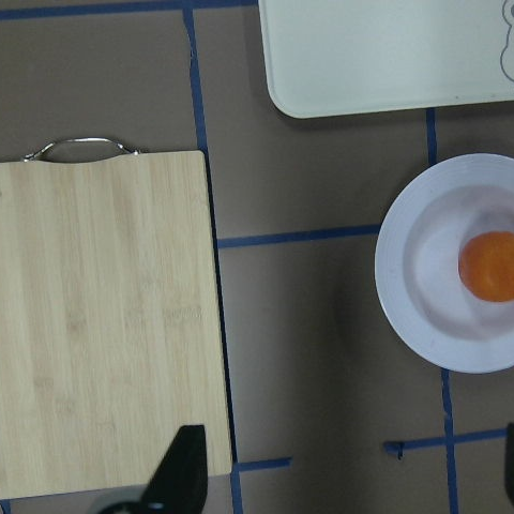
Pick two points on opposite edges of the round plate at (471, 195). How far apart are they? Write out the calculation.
Actual span ≈ 22.5 cm
Edge pixels: (478, 154), (478, 372)
Span in pixels = 372 - 154 = 218 px
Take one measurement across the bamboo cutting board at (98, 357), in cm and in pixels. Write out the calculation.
Actual span ≈ 33.2 cm
Edge pixels: (81, 164), (110, 486)
Span in pixels = √((110 - 81)² + (486 - 164)²) = 323 px
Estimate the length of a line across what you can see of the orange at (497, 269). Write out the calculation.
Actual span ≈ 6.9 cm
Edge pixels: (497, 231), (497, 301)
Span in pixels = 301 - 231 = 70 px
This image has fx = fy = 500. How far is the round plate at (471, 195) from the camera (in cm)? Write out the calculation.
Distance = focal length · actual span / span in pixels = 500 · 22.5 / 218 = 51.6 cm
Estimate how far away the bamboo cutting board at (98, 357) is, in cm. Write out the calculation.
Distance = focal length · actual span / span in pixels = 500 · 33.2 / 323 = 51.4 cm
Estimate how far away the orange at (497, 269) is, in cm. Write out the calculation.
Distance = focal length · actual span / span in pixels = 500 · 6.9 / 70 = 49.3 cm
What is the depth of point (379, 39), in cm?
51.3
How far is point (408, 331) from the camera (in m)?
0.51
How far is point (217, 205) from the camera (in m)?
0.52
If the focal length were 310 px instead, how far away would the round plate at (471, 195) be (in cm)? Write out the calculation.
Distance = focal length · actual span / span in pixels = 310 · 22.5 / 218 = 32.0 cm
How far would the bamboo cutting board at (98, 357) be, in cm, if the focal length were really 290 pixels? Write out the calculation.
Distance = focal length · actual span / span in pixels = 290 · 33.2 / 323 = 29.8 cm
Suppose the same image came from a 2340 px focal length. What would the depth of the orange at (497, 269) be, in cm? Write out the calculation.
Distance = focal length · actual span / span in pixels = 2340 · 6.9 / 70 = 230.7 cm
